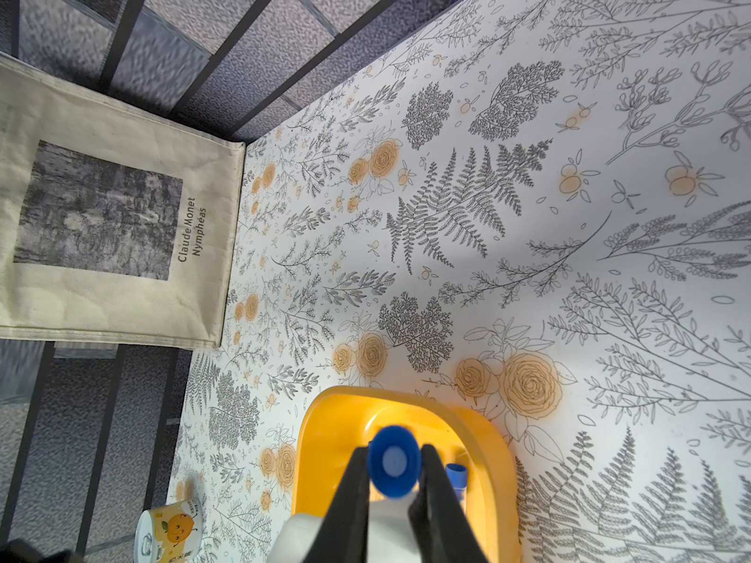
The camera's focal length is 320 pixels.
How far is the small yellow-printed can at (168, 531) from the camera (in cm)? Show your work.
Real size ≈ 8.9 cm
Opposite edges: (136, 531), (202, 531)
Size in pixels = 202 - 136 = 66 px
Depth = focal length × real size / size in pixels = 320 × 8.9 / 66 = 43.2 cm
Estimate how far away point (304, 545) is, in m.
0.108
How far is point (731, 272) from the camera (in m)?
0.160
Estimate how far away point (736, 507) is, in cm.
14.5
